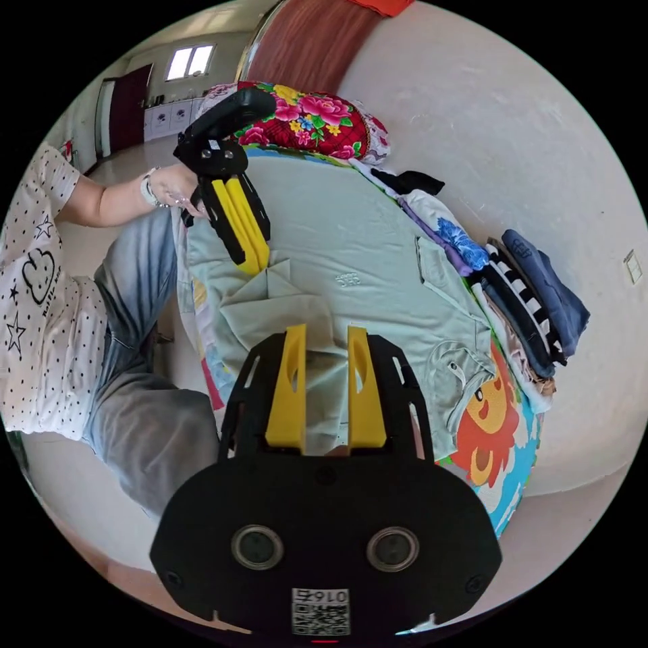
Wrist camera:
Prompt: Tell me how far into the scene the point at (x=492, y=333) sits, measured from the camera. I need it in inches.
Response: 20.6 inches

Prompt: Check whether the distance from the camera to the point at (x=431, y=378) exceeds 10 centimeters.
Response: Yes

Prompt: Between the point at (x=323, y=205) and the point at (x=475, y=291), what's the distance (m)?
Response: 0.617 meters

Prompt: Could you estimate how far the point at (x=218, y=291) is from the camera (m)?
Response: 0.263 meters

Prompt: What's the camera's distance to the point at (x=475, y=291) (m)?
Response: 0.577 meters

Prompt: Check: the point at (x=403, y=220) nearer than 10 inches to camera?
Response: No

